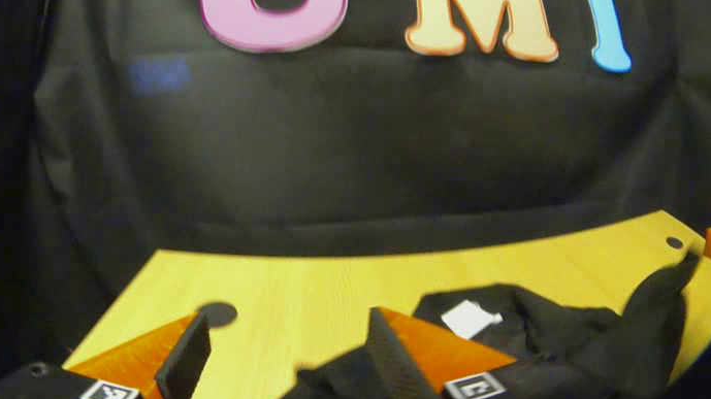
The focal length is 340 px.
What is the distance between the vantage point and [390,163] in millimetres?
564

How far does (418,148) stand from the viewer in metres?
0.558

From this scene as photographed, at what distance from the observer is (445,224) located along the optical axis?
0.628 metres

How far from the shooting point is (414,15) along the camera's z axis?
1.511 ft

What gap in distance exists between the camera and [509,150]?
57.5cm

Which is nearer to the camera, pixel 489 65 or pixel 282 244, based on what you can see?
pixel 489 65

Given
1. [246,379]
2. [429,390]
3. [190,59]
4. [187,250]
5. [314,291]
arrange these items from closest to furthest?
[429,390] → [246,379] → [314,291] → [190,59] → [187,250]

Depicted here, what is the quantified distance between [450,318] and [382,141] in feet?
1.128

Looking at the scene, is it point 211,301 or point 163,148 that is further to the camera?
point 163,148

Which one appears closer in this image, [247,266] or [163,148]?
[247,266]

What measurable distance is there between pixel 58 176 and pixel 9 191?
0.124 m

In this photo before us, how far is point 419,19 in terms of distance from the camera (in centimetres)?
46.2

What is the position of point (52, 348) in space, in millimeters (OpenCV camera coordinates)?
(-559, 383, 369)

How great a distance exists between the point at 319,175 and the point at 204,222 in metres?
0.244

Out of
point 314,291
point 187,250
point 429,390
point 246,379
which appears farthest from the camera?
point 187,250

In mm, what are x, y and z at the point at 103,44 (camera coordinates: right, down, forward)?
(-474, -333, 421)

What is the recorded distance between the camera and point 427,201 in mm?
602

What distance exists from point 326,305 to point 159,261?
0.822ft

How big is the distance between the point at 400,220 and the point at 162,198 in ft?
1.511

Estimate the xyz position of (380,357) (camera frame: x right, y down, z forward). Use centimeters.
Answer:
(1.4, 7.4, 12.2)

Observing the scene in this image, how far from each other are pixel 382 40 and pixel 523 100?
29.5 centimetres

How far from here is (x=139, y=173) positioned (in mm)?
532

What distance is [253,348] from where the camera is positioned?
0.285 metres
